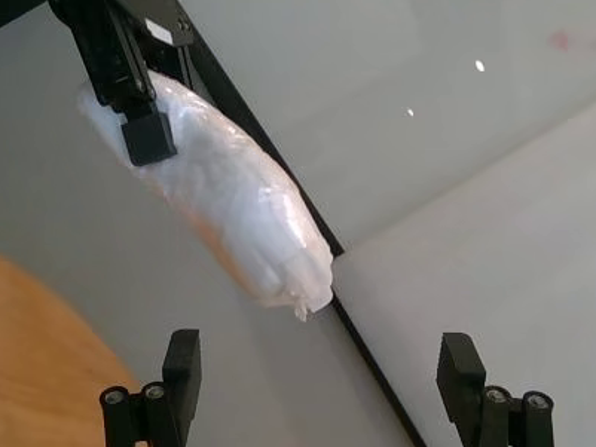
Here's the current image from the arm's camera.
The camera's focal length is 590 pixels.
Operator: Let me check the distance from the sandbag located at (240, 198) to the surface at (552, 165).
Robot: roughly 71.0 centimetres
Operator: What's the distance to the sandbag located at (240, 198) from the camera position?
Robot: roughly 23.4 centimetres
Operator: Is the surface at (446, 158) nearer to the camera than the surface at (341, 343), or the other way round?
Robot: the surface at (341, 343)
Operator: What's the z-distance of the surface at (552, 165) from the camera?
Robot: roughly 82.9 centimetres
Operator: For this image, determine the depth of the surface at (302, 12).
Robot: roughly 137.2 centimetres
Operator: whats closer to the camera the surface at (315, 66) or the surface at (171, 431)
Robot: the surface at (171, 431)
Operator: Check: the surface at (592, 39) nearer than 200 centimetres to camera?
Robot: yes
